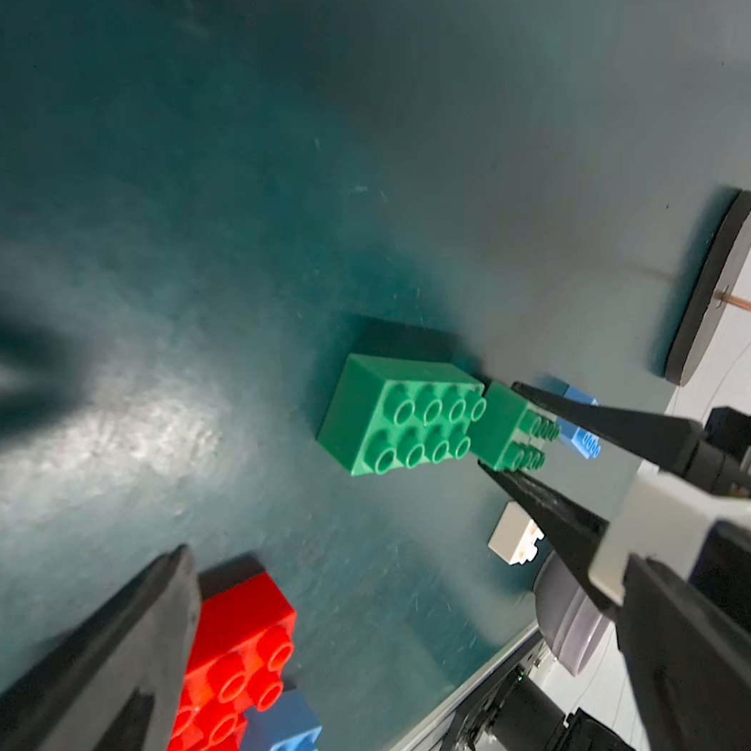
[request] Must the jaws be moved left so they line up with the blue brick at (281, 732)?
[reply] Yes.
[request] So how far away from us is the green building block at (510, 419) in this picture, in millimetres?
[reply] 199
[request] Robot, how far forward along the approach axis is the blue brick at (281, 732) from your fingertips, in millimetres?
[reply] 35
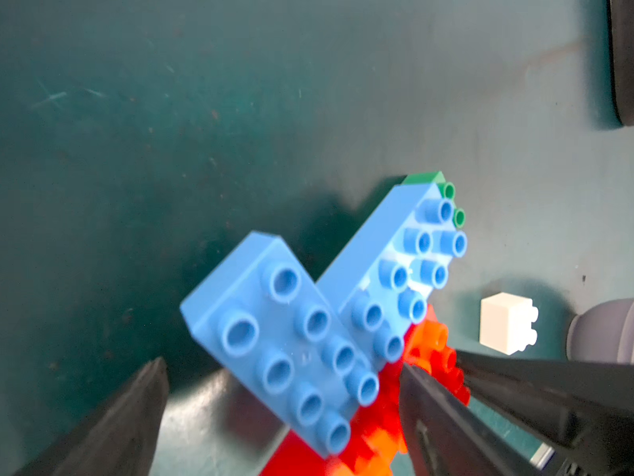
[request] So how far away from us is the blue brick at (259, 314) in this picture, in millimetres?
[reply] 73
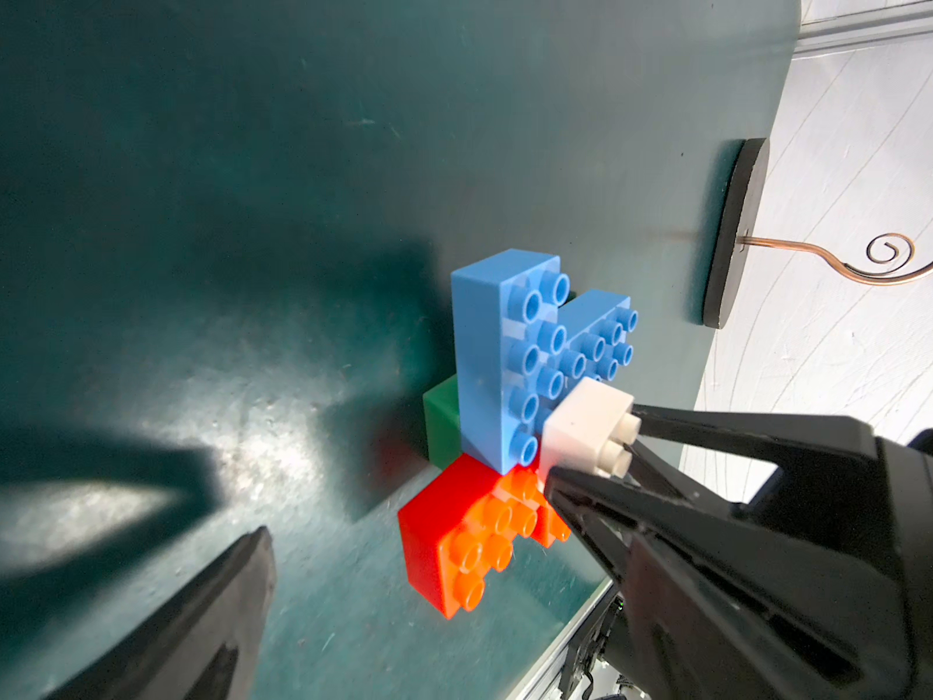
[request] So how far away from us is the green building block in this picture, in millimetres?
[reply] 142
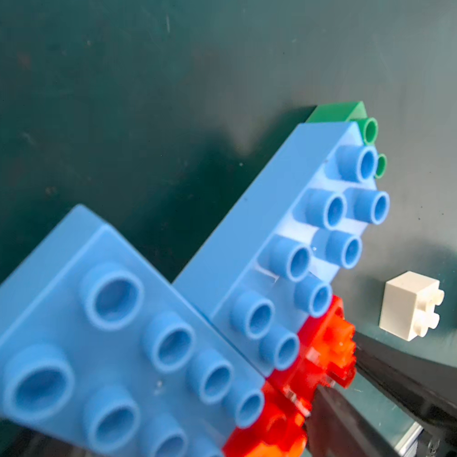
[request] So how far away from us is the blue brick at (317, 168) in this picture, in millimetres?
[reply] 86
